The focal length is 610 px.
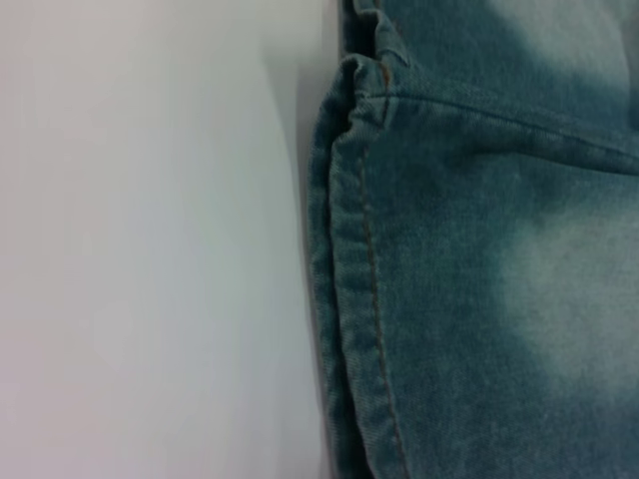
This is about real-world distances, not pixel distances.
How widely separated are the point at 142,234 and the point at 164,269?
0.039 ft

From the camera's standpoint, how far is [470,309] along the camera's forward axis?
0.232m

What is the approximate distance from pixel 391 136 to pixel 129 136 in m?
0.093

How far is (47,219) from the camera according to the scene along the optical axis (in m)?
0.159

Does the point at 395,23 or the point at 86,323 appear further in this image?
the point at 395,23

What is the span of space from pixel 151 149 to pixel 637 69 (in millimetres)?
305

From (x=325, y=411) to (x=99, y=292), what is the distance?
0.079m

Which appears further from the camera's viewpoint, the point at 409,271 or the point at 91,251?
the point at 409,271

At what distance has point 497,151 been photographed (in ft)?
0.803

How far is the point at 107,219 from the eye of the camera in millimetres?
168

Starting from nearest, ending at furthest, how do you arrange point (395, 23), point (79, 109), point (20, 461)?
point (20, 461)
point (79, 109)
point (395, 23)

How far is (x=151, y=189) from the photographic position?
17.7cm

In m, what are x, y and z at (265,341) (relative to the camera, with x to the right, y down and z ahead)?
(-0.015, 0.031, 0.187)

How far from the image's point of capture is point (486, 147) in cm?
24.3

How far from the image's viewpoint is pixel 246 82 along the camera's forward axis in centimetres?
20.5

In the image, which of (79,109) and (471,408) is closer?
(79,109)

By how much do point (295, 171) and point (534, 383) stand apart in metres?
0.130

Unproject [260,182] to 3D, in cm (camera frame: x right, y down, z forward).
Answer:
(-1.7, -2.0, 19.9)

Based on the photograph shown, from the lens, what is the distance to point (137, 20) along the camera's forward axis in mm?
188

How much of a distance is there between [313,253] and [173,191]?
0.051 m

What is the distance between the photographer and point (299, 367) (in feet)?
0.627

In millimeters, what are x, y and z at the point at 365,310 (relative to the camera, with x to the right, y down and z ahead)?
(18, 23, 206)

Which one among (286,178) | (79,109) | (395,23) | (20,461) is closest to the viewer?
(20,461)
